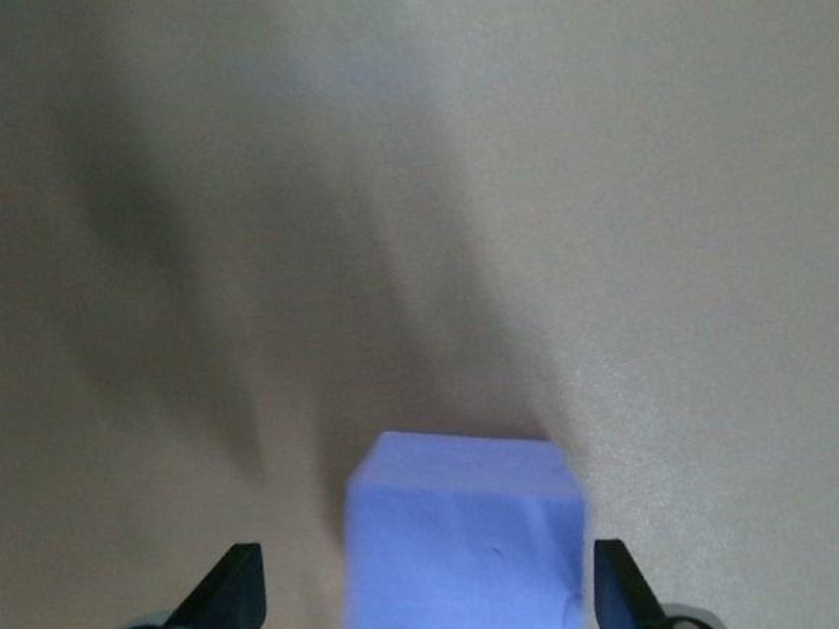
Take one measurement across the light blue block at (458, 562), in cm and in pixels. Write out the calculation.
Physical span ≈ 5.6 cm
Endpoints: (348, 561), (580, 564)
Span in pixels = √((580 - 348)² + (564 - 561)²) = 232 px
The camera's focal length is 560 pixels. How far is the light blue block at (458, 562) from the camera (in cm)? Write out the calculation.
Distance from the camera = focal length × physical span / span in pixels = 560 × 5.6 / 232 = 13.5 cm
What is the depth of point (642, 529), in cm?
19.6
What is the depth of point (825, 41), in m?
0.186
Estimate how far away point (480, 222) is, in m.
0.190
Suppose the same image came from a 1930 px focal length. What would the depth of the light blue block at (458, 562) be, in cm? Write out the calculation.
Distance from the camera = focal length × physical span / span in pixels = 1930 × 5.6 / 232 = 46.6 cm
